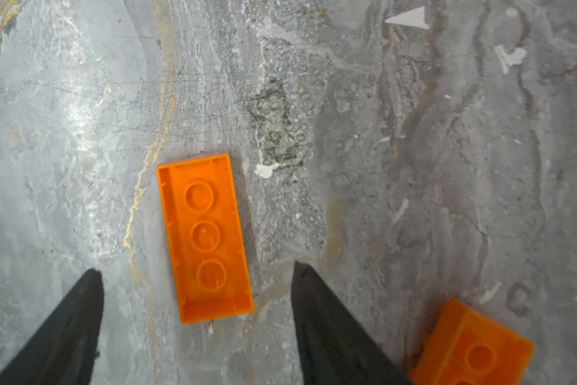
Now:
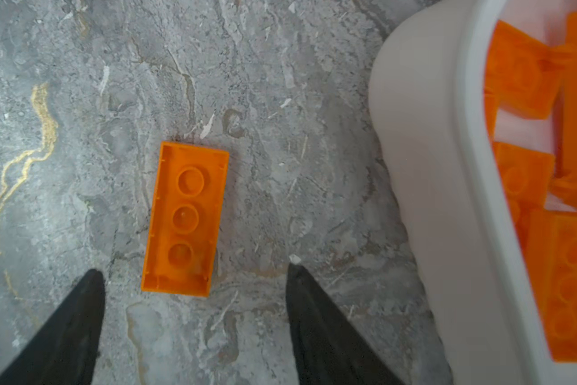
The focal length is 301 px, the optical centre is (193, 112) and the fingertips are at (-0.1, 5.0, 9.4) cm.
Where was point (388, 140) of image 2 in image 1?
out of view
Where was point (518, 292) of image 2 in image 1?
out of view
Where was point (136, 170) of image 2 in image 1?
[404, 312]
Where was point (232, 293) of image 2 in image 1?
out of view
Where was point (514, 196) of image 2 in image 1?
out of view
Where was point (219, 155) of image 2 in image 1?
[523, 343]
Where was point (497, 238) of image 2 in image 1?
out of view
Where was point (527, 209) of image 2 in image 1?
out of view
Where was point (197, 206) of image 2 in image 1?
out of view
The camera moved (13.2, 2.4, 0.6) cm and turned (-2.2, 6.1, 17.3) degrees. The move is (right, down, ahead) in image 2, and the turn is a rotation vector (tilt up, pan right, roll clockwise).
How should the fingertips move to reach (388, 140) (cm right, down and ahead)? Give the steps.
In image 1: out of view, so can't triangulate
Depth by eye: about 14.2 cm
Right of the camera = (x - centre x) * depth / focal length = (388 - 193) * 14.2 / 301 = 9.2 cm
Down from the camera = (y - centre y) * depth / focal length = (140 - 112) * 14.2 / 301 = 1.3 cm
From the fingertips = (right, down, depth) - fingertips = (9.2, 1.3, 14.2) - (-0.1, 5.0, 9.4) = (9.3, -3.7, 4.8) cm
Is that point where the fingertips would close? no
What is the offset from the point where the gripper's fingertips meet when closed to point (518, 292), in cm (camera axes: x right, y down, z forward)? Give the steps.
In image 1: out of view, so can't triangulate
Depth by eye: about 9.5 cm
Right of the camera: about 10.3 cm
Down from the camera: about 5.3 cm
From the fingertips = (right, down, depth) - fingertips = (10.3, 5.3, 9.5) - (-0.1, 5.0, 9.4) = (10.4, 0.3, 0.1) cm
Is that point where the fingertips would close? no
